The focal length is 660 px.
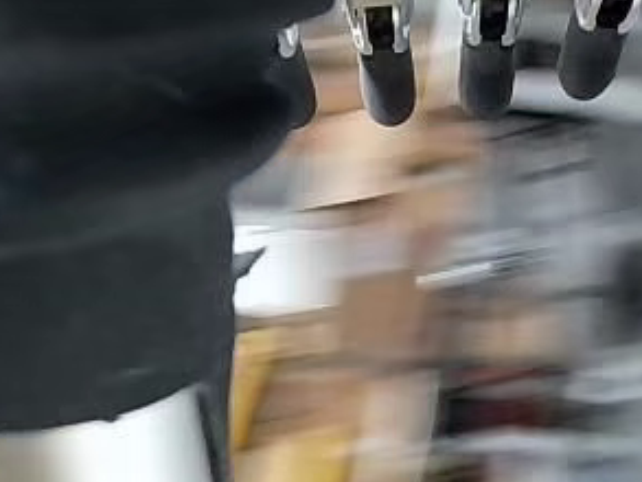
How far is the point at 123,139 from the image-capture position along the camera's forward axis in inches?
2.65

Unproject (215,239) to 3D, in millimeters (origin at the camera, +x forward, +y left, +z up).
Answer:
(85, 13, 0)

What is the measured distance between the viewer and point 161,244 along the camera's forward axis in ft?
0.262

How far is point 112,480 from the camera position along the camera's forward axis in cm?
11.8

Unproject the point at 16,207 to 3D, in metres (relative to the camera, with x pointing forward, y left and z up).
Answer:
(0.068, 0.028, 0.003)

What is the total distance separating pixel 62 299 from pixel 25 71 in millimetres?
32

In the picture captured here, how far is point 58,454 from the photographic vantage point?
3.98 inches

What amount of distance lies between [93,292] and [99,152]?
2.1 centimetres

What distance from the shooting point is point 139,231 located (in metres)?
0.077

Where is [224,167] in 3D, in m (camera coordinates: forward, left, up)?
(0.074, 0.010, 0.008)

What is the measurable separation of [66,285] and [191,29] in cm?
3.5

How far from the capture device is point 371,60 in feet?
0.514

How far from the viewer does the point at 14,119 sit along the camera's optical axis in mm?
62

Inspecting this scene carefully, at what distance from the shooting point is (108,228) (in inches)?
2.92

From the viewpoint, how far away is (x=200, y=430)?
12.6 centimetres
